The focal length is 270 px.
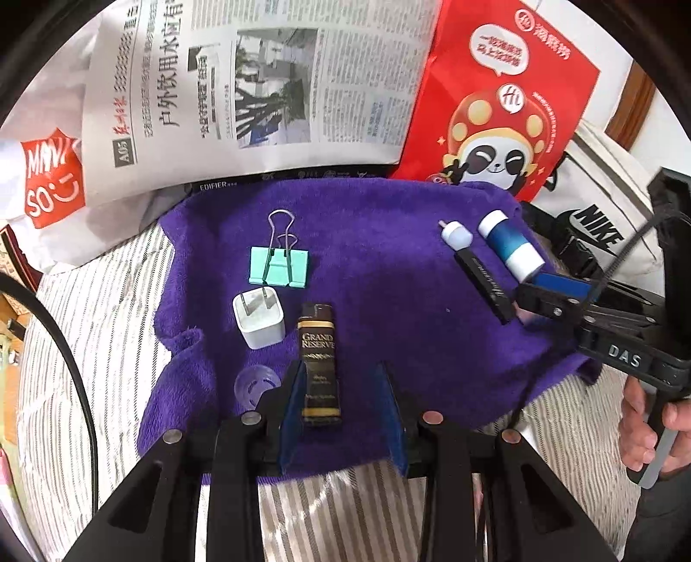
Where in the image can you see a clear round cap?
(255,384)

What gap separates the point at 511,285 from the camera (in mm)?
224

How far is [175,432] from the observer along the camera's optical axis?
63 millimetres

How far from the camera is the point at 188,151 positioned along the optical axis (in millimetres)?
134

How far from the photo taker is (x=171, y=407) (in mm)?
106

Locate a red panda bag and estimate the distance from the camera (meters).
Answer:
(501, 108), 0.177 meters

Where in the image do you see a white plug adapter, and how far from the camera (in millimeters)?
(258, 319), 146 millimeters

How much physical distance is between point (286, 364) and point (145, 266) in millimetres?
161

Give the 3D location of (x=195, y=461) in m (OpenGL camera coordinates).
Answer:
(-0.043, -0.048, -0.059)

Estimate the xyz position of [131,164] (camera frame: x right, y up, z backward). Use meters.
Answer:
(-0.119, 0.077, -0.100)

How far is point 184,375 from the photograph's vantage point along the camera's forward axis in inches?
4.59

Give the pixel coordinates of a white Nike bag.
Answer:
(600, 225)

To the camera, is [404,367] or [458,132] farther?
[458,132]

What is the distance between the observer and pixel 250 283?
18.7 centimetres

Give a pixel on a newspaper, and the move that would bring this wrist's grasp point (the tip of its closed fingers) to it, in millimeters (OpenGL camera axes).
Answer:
(259, 86), offset (-60, 194, -13)

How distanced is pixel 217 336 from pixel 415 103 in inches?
9.76

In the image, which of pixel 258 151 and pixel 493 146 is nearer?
pixel 258 151

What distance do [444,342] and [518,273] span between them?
4.67 inches

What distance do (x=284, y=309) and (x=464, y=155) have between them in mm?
235

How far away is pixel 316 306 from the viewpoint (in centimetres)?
17.6

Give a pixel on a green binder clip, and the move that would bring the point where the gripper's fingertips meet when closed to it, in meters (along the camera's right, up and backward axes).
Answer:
(279, 270), offset (-0.044, 0.056, -0.055)

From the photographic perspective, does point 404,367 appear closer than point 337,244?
Yes

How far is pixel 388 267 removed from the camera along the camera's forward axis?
213mm
